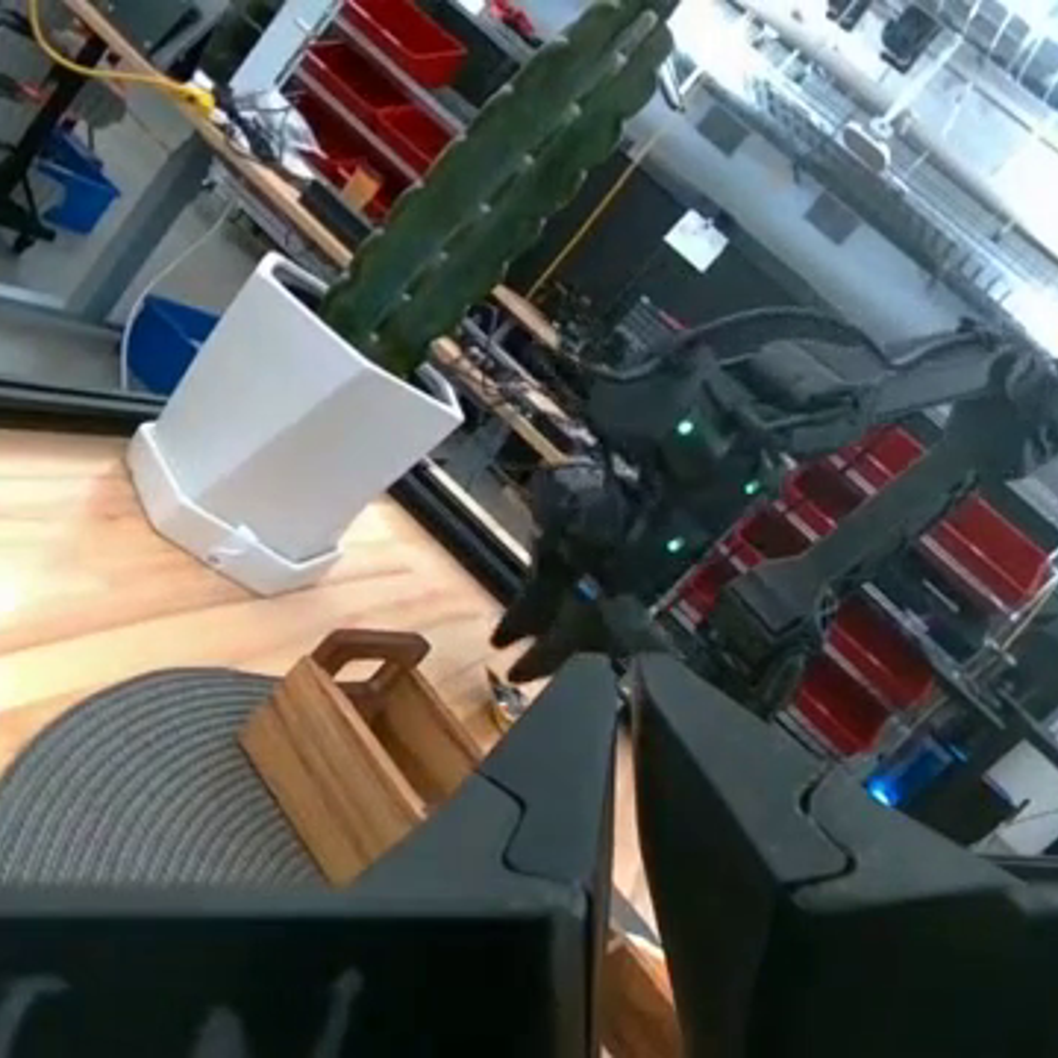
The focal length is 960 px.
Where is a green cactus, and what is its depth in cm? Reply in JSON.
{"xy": [504, 180], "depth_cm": 46.7}
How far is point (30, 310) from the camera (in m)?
2.606
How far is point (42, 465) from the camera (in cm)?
46.2
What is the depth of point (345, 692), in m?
0.425
